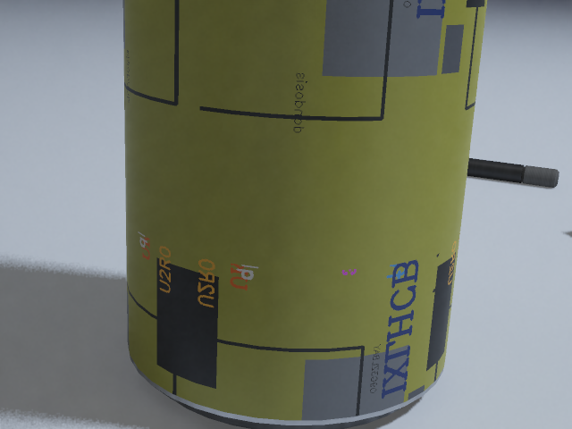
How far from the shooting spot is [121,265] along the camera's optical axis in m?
0.217

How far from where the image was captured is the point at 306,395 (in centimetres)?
13.7

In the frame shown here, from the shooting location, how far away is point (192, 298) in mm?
136

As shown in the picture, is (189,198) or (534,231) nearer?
(189,198)

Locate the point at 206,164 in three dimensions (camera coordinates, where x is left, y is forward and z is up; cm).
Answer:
(1.3, 12.8, 0.8)

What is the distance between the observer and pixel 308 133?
123 mm

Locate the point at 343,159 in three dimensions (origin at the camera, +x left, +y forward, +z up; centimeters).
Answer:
(-0.9, 12.5, 0.9)

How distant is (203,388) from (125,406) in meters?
0.019

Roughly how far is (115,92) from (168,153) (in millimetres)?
381

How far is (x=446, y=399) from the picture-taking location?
157 millimetres

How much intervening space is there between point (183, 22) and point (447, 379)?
3.55 inches

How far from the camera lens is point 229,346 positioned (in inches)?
5.34

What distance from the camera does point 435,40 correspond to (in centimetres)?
12.6

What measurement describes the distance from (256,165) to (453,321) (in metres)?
0.088

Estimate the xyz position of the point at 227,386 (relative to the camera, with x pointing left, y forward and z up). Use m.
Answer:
(0.010, 0.138, -0.030)

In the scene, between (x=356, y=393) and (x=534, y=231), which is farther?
(x=534, y=231)

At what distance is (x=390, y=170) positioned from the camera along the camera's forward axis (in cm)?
12.8

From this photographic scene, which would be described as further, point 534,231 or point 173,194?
point 534,231

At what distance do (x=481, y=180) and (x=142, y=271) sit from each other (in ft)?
0.691

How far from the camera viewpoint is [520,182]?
32.4 centimetres
